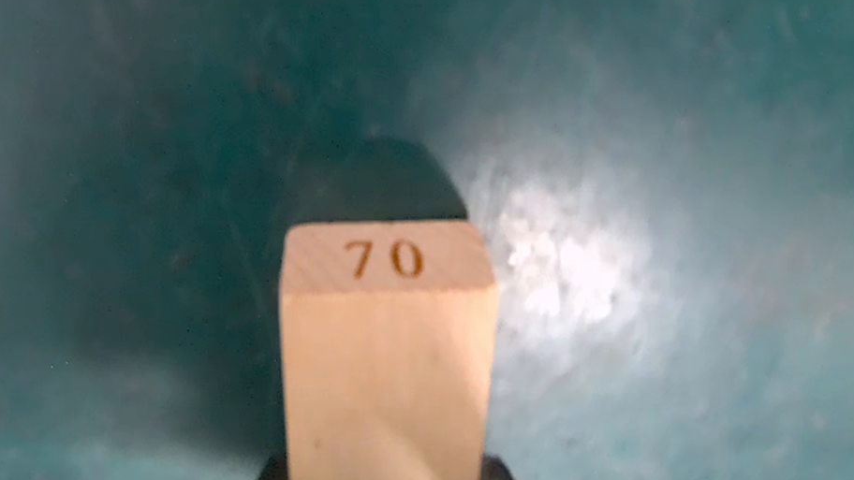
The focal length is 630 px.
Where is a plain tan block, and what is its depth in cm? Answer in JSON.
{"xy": [385, 287], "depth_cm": 6.7}
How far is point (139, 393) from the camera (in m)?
0.088
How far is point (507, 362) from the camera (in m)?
0.091
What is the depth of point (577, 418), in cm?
9.7
